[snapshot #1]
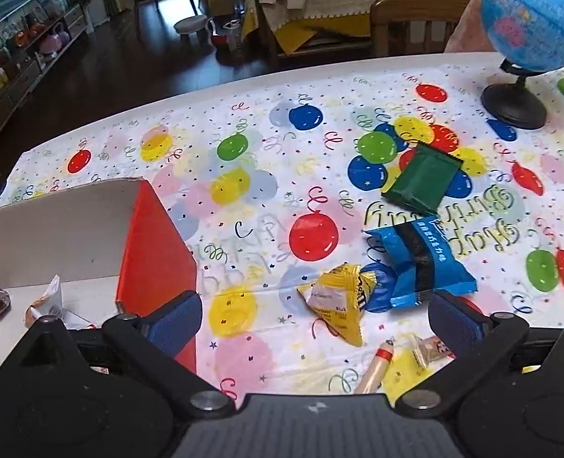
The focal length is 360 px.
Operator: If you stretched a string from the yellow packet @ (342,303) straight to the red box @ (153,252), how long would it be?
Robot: Best guess: 13.1 cm.
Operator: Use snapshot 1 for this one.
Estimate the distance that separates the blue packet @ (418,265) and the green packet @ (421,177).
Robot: It's about 11.8 cm.
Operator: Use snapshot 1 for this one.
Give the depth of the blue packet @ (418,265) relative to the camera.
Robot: That's 24.2 cm.
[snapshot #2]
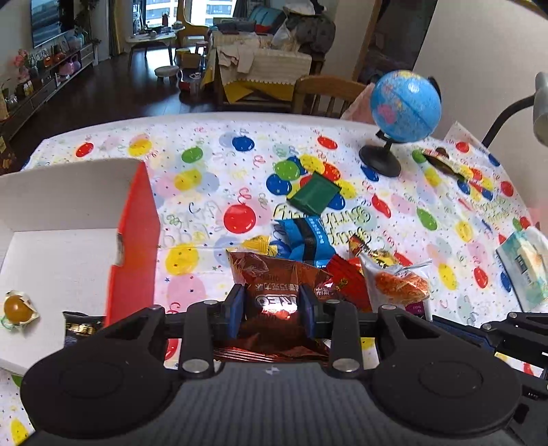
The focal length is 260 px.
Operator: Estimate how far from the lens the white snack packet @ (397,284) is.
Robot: The depth is 15.6 cm.
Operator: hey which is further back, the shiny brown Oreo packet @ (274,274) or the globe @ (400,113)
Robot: That would be the globe.
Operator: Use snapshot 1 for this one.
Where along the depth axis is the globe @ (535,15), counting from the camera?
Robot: The globe @ (535,15) sits about 24.8 cm away.
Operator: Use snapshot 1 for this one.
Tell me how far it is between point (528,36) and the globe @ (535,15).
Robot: About 2.5 cm apart.
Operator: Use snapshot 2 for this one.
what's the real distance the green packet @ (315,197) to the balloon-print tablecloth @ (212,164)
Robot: approx 17.4 cm
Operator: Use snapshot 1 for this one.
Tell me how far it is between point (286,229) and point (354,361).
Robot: Somewhere around 13.4 cm.
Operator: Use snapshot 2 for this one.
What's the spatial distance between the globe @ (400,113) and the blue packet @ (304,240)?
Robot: Close to 27.5 cm.
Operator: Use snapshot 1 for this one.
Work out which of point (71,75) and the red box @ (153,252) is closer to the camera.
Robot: It's the red box @ (153,252).
